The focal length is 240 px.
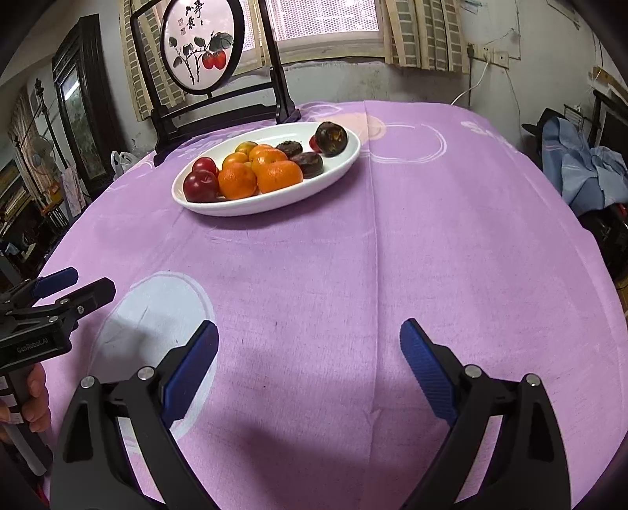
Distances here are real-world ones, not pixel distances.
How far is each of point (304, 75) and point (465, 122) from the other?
0.80 meters

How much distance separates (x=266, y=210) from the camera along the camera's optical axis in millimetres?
224

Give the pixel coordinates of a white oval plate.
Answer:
[345, 157]

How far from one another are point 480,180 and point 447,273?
0.16 m

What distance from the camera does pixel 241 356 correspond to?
14.3 centimetres

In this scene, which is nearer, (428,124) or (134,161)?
(428,124)

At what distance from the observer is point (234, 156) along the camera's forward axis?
27.8 centimetres

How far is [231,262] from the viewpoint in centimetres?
20.5

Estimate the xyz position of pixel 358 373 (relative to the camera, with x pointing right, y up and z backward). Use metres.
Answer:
(0.027, -0.067, -0.125)

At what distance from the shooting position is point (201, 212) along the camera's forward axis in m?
0.23

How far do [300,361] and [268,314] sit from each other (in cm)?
4.3

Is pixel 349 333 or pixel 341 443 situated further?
pixel 349 333

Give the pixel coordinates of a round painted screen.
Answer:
(199, 51)

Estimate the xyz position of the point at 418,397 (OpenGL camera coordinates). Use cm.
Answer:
(5.8, -7.7, -10.6)

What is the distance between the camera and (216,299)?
179mm

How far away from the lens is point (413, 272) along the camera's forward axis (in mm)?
162

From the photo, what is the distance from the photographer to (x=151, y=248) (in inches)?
9.46

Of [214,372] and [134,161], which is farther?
[134,161]
